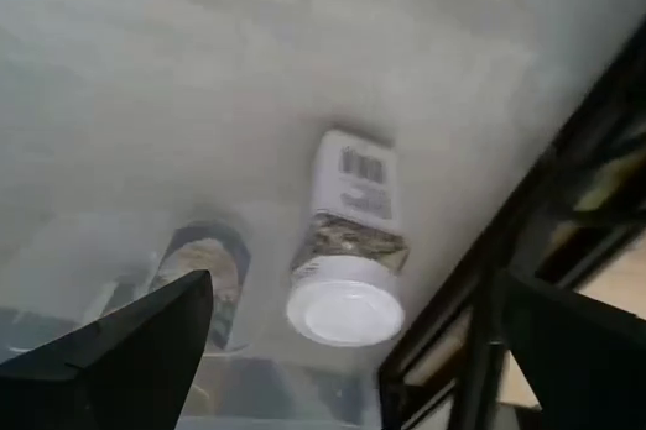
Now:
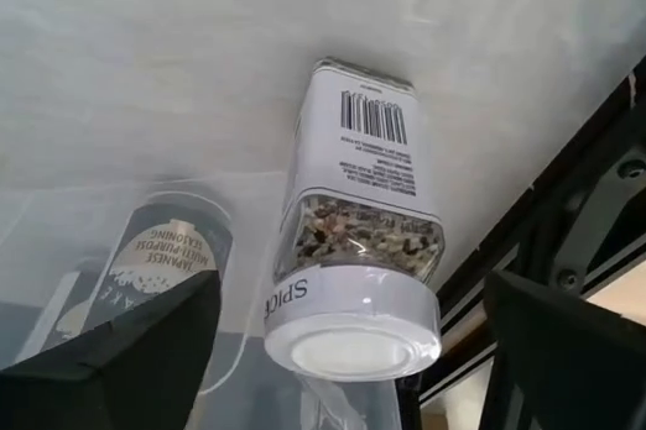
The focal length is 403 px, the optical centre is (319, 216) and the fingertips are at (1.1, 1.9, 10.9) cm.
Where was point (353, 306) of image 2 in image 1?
[347, 278]
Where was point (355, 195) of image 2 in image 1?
[349, 216]
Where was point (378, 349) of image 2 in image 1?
[364, 313]
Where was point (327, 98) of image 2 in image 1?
[332, 152]
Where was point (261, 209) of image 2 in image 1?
[275, 234]
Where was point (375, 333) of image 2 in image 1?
[362, 298]
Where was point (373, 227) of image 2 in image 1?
[361, 235]
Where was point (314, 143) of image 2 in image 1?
[322, 182]
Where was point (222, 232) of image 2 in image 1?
[243, 250]
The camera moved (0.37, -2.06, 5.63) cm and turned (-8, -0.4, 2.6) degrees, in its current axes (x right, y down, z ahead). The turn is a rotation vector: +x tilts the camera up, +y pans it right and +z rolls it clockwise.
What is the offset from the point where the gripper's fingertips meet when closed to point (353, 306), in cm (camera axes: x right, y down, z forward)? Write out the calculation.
In image 1: (347, 278)
Lens distortion: small
With the camera's turn undone = (347, 278) rotated by (8, 0.4, -2.6) degrees = (351, 220)
Parallax in y = 220 - 306 = -86 px
Pixels from centre = 220 - 216 = 4 px
Depth = (focal length × move down - pixels from centre × move ahead) / parallax = (403 × (-2.06) - 4 × 5.63) / (-86) = (-830.18 - 22.52) / (-86) = -852.7 / (-86) = 9.9 cm
Right of the camera = (x - centre x) × depth / focal length = (353 - 319) × 9.9 / 403 = 0.8 cm
Down from the camera = (y - centre y) × depth / focal length = (306 - 216) × 9.9 / 403 = 2.2 cm
Offset = (right, down, depth) - fingertips = (0.8, 2.2, 9.9) - (1.1, 1.9, 10.9) = (-0.3, 0.3, -1.0) cm
Would closing now pinch that exact spot? yes
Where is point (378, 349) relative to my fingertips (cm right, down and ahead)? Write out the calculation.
In image 1: (364, 313)
Lens distortion: small
With the camera's turn undone = (364, 313) rotated by (8, 0.4, -2.6) degrees = (369, 253)
Parallax in y = 253 - 349 = -96 px
Pixels from centre = 253 - 216 = 37 px
Depth = (focal length × move down - pixels from centre × move ahead) / parallax = (403 × (-2.06) - 37 × 5.63) / (-96) = (-830.18 - 208.31) / (-96) = -1038.49 / (-96) = 10.8 cm
Right of the camera = (x - centre x) × depth / focal length = (378 - 319) × 10.8 / 403 = 1.6 cm
Down from the camera = (y - centre y) × depth / focal length = (349 - 216) × 10.8 / 403 = 3.6 cm
Offset = (right, down, depth) - fingertips = (1.6, 3.6, 10.8) - (1.1, 1.9, 10.9) = (0.5, 1.7, -0.1) cm
Would closing now pinch that exact spot? maybe
